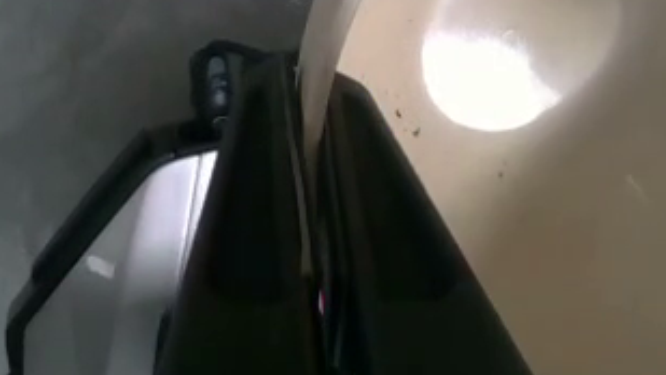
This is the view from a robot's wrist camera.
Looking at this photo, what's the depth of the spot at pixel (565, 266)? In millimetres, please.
Looks like 169 millimetres.
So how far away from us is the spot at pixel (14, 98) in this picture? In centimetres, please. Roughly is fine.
Maybe 58 centimetres.
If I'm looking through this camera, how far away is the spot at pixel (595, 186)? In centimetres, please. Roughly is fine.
The camera is 18 centimetres from the spot at pixel (595, 186).
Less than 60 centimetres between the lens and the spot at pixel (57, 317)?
Yes
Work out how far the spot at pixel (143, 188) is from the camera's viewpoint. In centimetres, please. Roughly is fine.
Its depth is about 40 centimetres.
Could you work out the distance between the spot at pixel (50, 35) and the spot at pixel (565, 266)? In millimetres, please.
About 515 millimetres apart.
